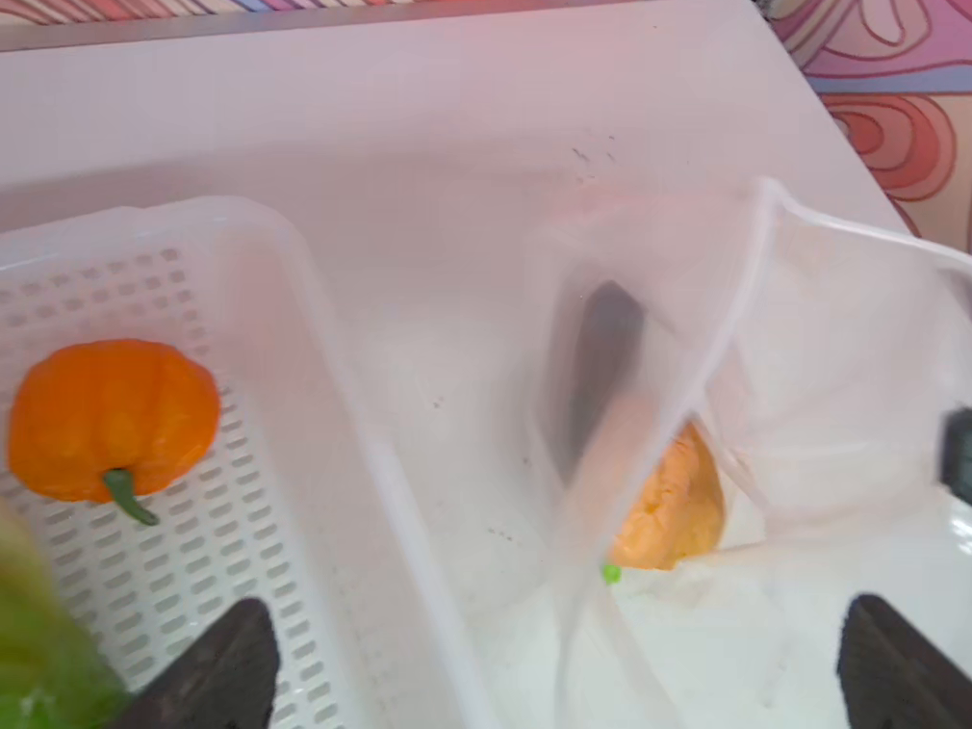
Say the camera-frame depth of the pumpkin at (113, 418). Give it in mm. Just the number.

272

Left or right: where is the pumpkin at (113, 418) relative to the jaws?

left

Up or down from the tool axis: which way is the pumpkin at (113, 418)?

down

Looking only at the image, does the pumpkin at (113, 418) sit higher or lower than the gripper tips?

higher

